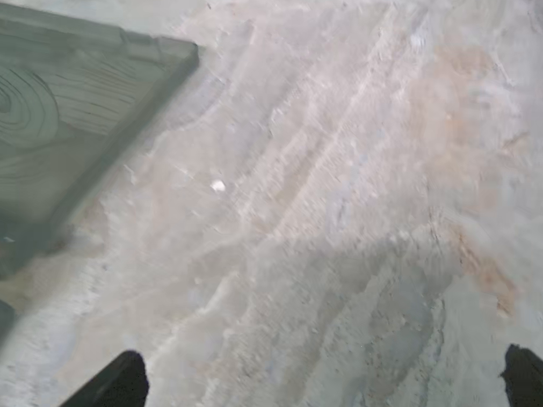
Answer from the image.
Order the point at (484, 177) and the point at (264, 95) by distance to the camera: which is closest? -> the point at (484, 177)
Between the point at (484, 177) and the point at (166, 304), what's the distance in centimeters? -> about 21.1 cm
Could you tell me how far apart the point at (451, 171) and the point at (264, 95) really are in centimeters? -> about 14.9 cm
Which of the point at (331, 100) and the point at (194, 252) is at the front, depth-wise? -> the point at (194, 252)
